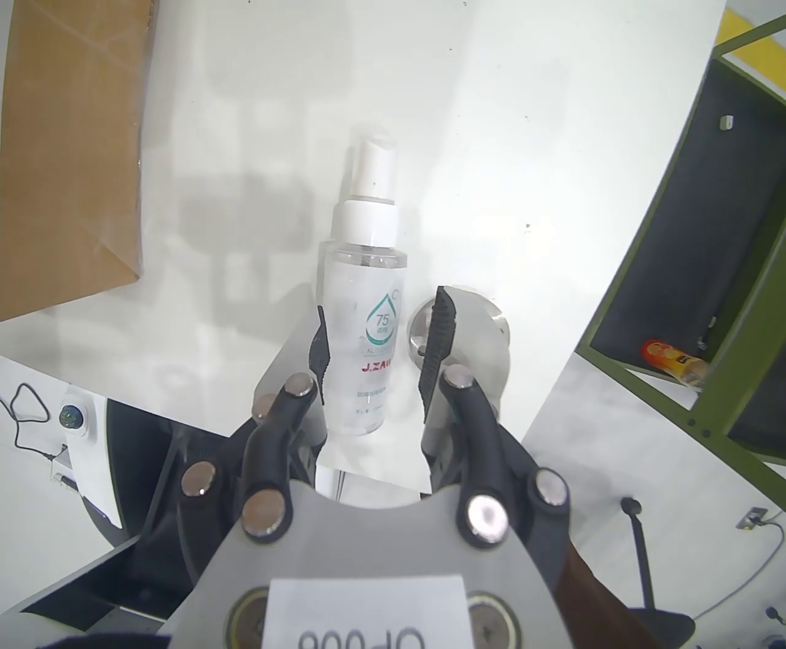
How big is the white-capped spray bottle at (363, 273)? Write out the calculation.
True span ≈ 14.1 cm
Edge pixels: (345, 433), (379, 139)
Span in pixels = sqrt((379 - 345)^2 + (433 - 139)^2) = 296 px
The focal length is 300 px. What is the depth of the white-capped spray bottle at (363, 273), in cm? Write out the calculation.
Distance = focal length * true span / span in pixels = 300 * 14.1 / 296 = 14.3 cm
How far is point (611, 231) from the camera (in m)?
0.149
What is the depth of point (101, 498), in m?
0.594
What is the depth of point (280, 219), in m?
0.162
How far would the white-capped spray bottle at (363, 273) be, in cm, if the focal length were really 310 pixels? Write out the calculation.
Distance = focal length * true span / span in pixels = 310 * 14.1 / 296 = 14.8 cm
